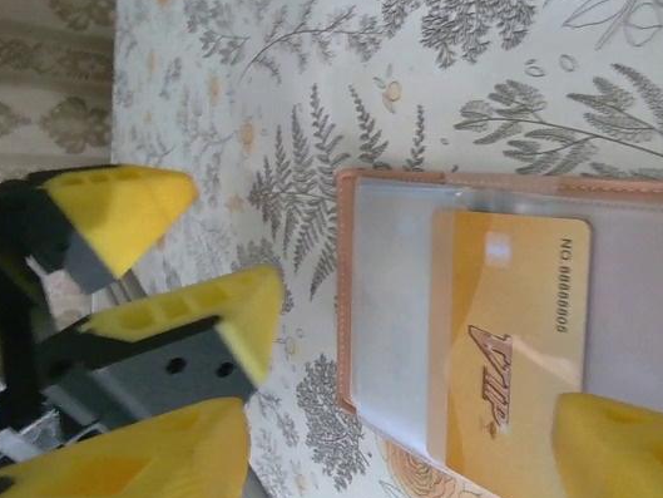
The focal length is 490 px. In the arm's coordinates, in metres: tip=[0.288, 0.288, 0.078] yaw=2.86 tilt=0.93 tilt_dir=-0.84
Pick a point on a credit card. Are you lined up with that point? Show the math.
Credit card: at (511, 321)
Going straight down, the gripper lands at: (568, 359)
Gap right in the image ≈ -0.017 m
Gap up in the image ≈ 0.009 m
Image right, in the arm's axes = (cos(yaw), sin(yaw)) = (cos(2.86), sin(2.86)) = (-0.961, 0.278)
Image up, in the arm's axes = (-sin(yaw), cos(yaw)) = (-0.278, -0.961)
Move = gap right * image right + gap up * image up = -0.017 * (-0.961, 0.278) + 0.009 * (-0.278, -0.961) = (0.014, -0.013) m
New position = tip + move = (0.288, 0.288) + (0.014, -0.013) = (0.302, 0.275) m
Distance to move = sqrt(0.014^2 + (-0.013)^2) = 0.019 m
Lined up (within 0.02 m)? 0.019 < 0.02, so yes
